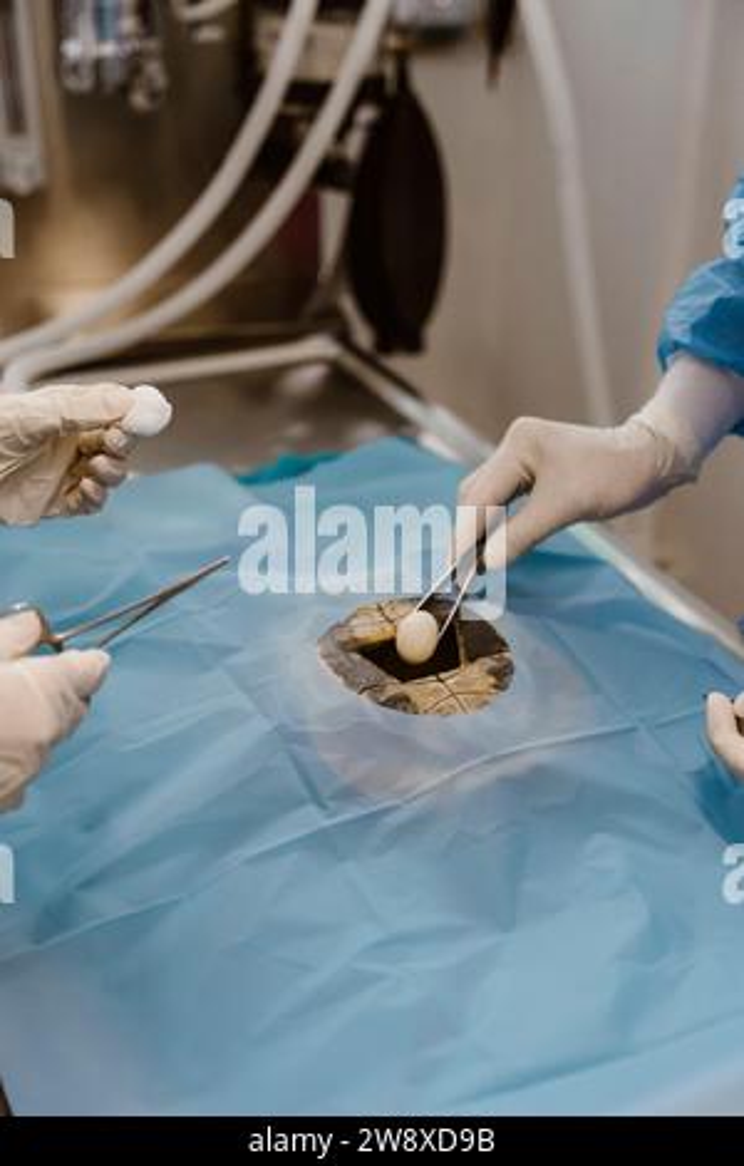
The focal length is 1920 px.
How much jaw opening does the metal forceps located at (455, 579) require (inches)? 0.6 inches wide.
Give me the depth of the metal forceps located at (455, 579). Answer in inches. Approximately 40.0 inches.
